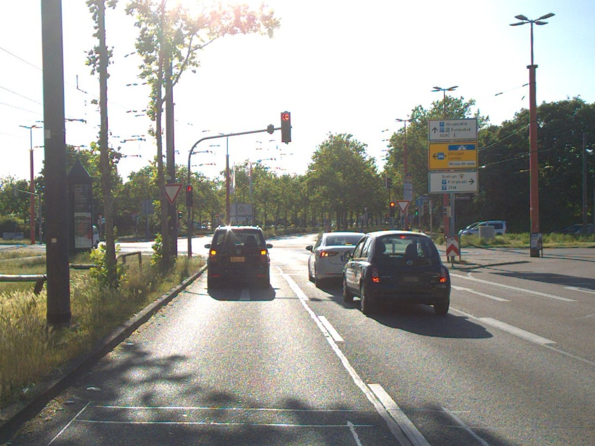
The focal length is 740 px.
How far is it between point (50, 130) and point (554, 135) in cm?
7576

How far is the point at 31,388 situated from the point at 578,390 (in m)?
5.22

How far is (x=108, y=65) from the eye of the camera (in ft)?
49.1

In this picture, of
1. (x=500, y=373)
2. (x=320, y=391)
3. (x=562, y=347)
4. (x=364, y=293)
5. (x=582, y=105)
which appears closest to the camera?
(x=320, y=391)

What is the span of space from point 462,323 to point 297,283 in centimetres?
942

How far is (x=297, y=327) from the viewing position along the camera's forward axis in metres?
12.0

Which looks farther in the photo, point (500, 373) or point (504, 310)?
point (504, 310)

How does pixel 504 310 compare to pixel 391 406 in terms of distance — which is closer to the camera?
pixel 391 406

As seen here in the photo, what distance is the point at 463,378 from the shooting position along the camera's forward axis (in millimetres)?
8000

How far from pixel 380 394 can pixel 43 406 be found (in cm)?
307

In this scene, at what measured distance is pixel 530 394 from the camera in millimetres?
7263

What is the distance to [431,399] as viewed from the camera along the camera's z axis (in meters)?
6.97

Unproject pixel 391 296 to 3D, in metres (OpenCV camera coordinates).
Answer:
(1.72, 1.28, 13.79)

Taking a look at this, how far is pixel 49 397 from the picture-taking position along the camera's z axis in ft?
20.7

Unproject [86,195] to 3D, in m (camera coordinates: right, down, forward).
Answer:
(-11.86, -1.47, 41.20)

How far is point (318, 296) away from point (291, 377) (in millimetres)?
9549

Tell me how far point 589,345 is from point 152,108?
55.4 feet

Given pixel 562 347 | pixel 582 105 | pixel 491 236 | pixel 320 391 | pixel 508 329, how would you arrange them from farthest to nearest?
pixel 582 105, pixel 491 236, pixel 508 329, pixel 562 347, pixel 320 391

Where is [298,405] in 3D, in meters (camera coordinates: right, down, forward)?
(0.01, 1.57, 6.69)

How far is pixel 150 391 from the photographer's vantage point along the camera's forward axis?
7014 mm

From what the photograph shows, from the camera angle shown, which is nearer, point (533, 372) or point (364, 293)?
point (533, 372)

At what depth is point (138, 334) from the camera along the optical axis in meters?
10.8

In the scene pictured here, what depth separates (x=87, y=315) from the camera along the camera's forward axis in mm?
11280
